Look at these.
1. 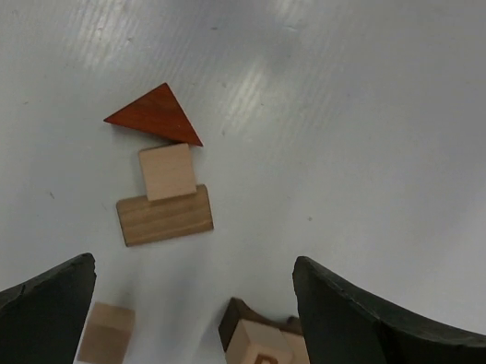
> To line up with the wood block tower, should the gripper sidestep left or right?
left
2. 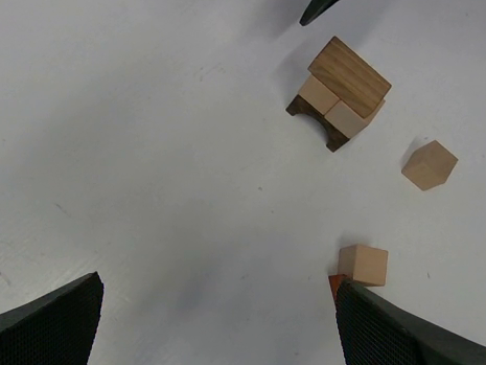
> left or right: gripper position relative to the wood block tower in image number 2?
left
